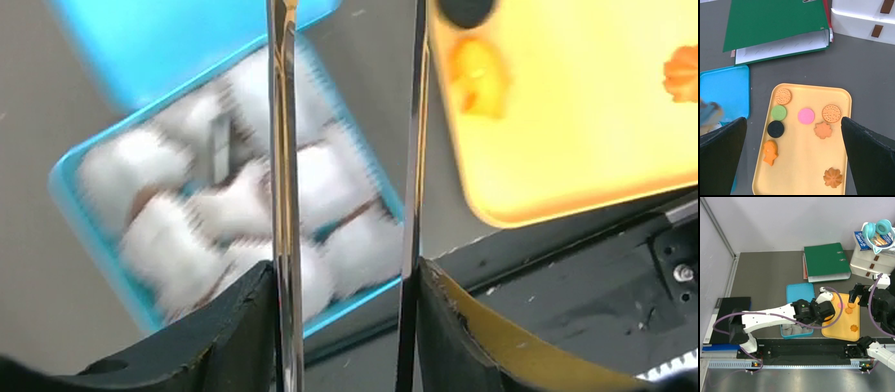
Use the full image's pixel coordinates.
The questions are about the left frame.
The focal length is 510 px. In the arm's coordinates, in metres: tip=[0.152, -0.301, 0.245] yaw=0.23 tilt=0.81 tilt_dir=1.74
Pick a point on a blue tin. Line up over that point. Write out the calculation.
Blue tin: at (62, 185)
Where the gripper would land: (330, 214)
Gap right in the image ~ -0.174 m
Gap up in the image ~ 0.023 m
Image right, in the arm's axes = (cos(yaw), sin(yaw)) = (cos(0.23), sin(0.23)) = (0.974, 0.228)
Image up, in the arm's axes = (-sin(yaw), cos(yaw)) = (-0.228, 0.974)
Move = gap right * image right + gap up * image up = -0.174 * (0.974, 0.228) + 0.023 * (-0.228, 0.974) = (-0.175, -0.017) m
New position = tip + move = (0.152, -0.301) + (-0.175, -0.017) = (-0.023, -0.318) m
Distance to move = sqrt((-0.175)**2 + (-0.017)**2) = 0.176 m
Already lined up (within 0.02 m)? 0.176 >= 0.02, so no
